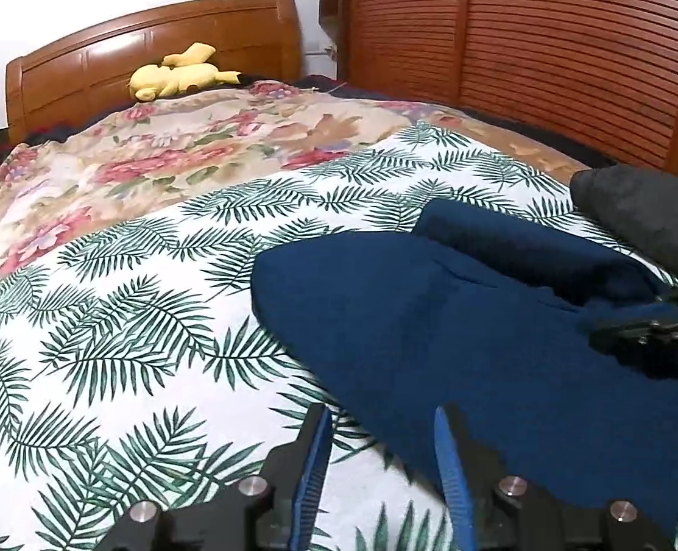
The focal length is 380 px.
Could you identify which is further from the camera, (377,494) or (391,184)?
(391,184)

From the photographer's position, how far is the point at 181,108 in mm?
1222

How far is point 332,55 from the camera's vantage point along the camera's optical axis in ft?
6.02

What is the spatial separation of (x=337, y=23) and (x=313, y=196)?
1.36 m

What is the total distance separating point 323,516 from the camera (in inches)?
6.66

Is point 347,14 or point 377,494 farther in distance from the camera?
point 347,14

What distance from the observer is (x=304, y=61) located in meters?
1.77

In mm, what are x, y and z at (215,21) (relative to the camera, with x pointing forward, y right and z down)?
(1408, -615, -1207)

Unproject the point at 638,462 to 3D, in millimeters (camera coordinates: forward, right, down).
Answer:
(121, 143, 87)

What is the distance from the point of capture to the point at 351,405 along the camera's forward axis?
209 millimetres

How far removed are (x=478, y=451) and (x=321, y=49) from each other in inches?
85.22

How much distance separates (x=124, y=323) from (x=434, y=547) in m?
0.32

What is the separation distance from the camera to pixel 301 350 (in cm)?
25.0

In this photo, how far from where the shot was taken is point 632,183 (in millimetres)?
350

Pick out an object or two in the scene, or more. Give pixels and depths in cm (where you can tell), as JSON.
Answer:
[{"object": "headboard", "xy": [145, 47], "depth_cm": 129.4}, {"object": "garment", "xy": [450, 340]}, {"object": "folded cloth", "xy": [651, 218], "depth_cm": 32.0}, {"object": "bed", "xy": [84, 340], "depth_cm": 30.2}, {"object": "soft toy", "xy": [182, 75], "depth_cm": 130.8}, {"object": "wardrobe", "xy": [541, 35], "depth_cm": 69.0}]

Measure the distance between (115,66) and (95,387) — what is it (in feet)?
5.39

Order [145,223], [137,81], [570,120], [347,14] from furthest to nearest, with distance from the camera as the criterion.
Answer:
[347,14], [137,81], [570,120], [145,223]

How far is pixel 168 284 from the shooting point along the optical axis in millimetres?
369
